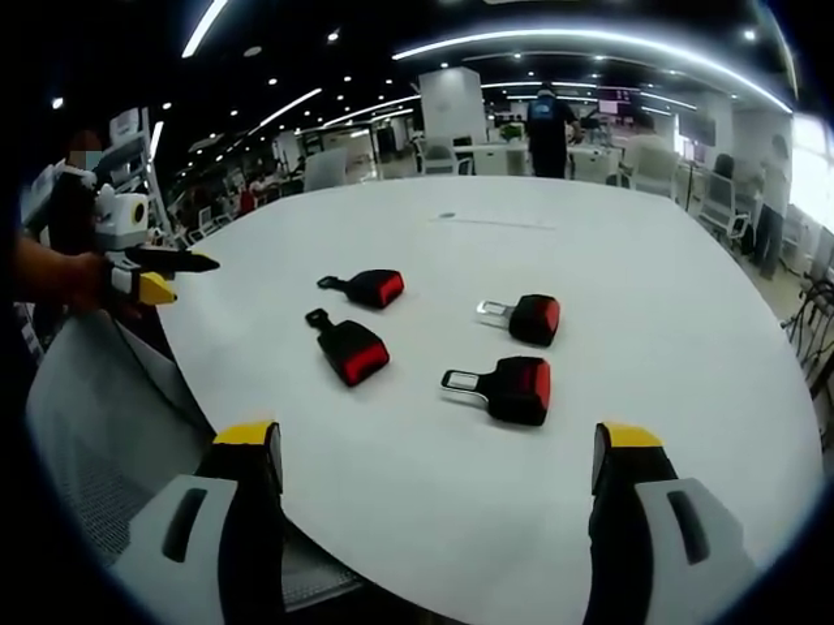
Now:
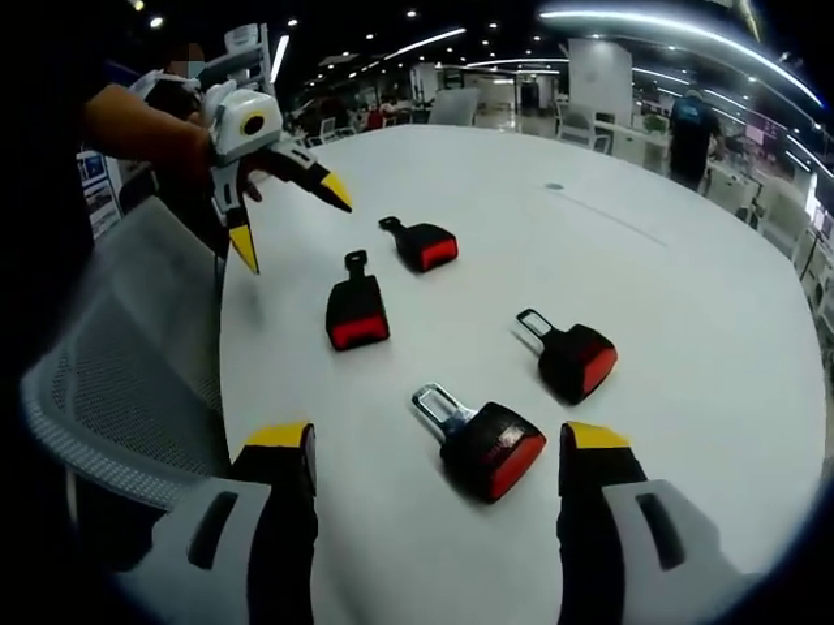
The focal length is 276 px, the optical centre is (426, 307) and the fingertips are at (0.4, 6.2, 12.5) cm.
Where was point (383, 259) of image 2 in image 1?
[342, 310]
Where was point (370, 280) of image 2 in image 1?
[348, 324]
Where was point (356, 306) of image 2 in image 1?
[353, 344]
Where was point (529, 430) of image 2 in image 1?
[535, 358]
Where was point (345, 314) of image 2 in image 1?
[349, 352]
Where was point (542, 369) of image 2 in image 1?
[513, 333]
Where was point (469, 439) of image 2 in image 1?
[503, 380]
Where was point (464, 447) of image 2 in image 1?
[502, 384]
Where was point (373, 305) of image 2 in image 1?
[367, 338]
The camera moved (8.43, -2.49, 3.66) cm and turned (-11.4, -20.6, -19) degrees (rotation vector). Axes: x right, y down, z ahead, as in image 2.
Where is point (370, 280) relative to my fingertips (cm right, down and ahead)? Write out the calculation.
In image 1: (348, 324)
Lens distortion: small
Without the rotation = (348, 324) rotated by (11.4, 20.6, 19) degrees = (455, 260)
Shift in x = 455 - 370 = 85 px
Pixels from centre = 455 - 426 = 29 px
Depth = (focal length × move right - pixels from centre × move ahead) / shift = (276 × 8.43 - 29 × 3.66) / 85 = (2326.68 - 106.14) / 85 = 2220.54 / 85 = 26.1 cm
Right of the camera = (x - centre x) × depth / focal length = (370 - 426) × 26.1 / 276 = -5.3 cm
Down from the camera = (y - centre y) × depth / focal length = (280 - 307) × 26.1 / 276 = -2.6 cm
From the fingertips = (right, down, depth) - fingertips = (-5.3, -2.6, 26.1) - (0.4, 6.2, 12.5) = (-5.7, -8.8, 13.6) cm
Between the fingers? no
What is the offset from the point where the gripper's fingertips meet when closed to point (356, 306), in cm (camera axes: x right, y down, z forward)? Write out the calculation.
In image 1: (353, 344)
Lens distortion: small
Without the rotation = (353, 344) rotated by (11.4, 20.6, 19) degrees = (454, 280)
Shift in x = 454 - 356 = 98 px
Pixels from centre = 454 - 426 = 28 px
Depth = (focal length × move right - pixels from centre × move ahead) / shift = (276 × 8.43 - 28 × 3.66) / 98 = (2326.68 - 102.48) / 98 = 2224.2 / 98 = 22.7 cm
Right of the camera = (x - centre x) × depth / focal length = (356 - 426) × 22.7 / 276 = -5.8 cm
Down from the camera = (y - centre y) × depth / focal length = (306 - 307) × 22.7 / 276 = -0.1 cm
From the fingertips = (right, down, depth) - fingertips = (-5.8, -0.1, 22.7) - (0.4, 6.2, 12.5) = (-6.2, -6.3, 10.2) cm
Between the fingers? no
